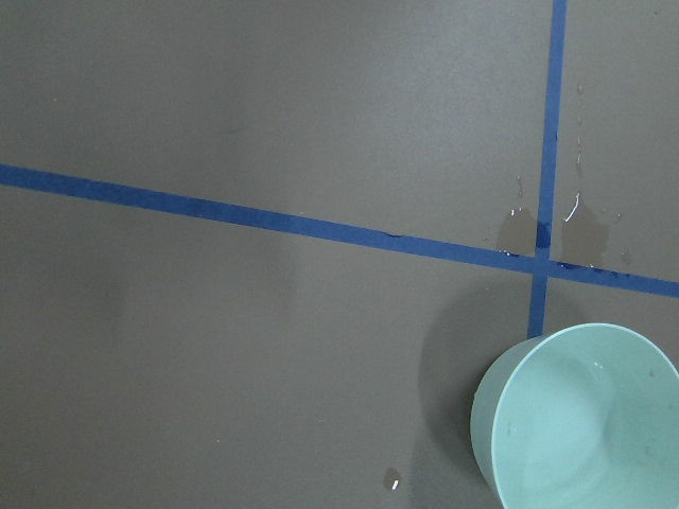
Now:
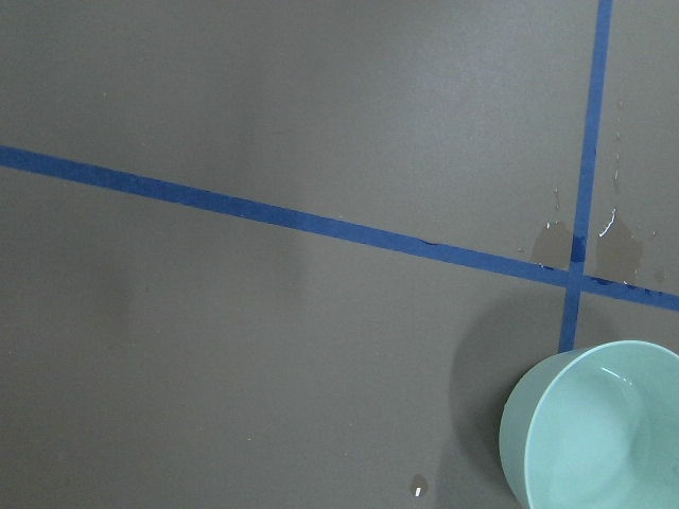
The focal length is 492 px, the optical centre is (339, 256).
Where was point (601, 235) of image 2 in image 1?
[566, 220]
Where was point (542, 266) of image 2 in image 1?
[508, 254]
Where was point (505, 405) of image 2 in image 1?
[475, 393]
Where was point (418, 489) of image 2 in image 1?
[395, 482]
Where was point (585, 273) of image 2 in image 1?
[551, 258]
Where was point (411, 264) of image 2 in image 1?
[375, 257]
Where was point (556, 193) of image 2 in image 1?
[519, 180]
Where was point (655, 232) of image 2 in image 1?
[619, 215]
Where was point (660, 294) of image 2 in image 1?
[627, 276]
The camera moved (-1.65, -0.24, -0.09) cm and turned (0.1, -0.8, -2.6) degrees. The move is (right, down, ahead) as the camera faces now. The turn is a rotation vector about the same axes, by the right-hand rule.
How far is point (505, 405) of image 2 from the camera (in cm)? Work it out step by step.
Match in image 1: (475, 393)
Lens distortion: small
With the camera's turn undone = (475, 393) rotated by (-0.1, 0.8, 2.6) degrees = (476, 401)
Shift in x = 476 - 505 = -29 px
Pixels from centre = 476 - 339 = 137 px
Depth = (focal length * move right - pixels from centre * move ahead) / shift = (492 * (-1.65) - 137 * (-0.09)) / (-29) = (-811.8 - (-12.33)) / (-29) = -799.47 / (-29) = 27.6 cm
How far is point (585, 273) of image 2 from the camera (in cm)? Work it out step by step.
Match in image 1: (551, 258)
Lens distortion: small
With the camera's turn undone = (551, 258) rotated by (-0.1, 0.8, 2.6) degrees = (559, 269)
Shift in x = 559 - 585 = -26 px
Pixels from centre = 559 - 339 = 220 px
Depth = (focal length * move right - pixels from centre * move ahead) / shift = (492 * (-1.65) - 220 * (-0.09)) / (-26) = (-811.8 - (-19.8)) / (-26) = -792 / (-26) = 30.5 cm
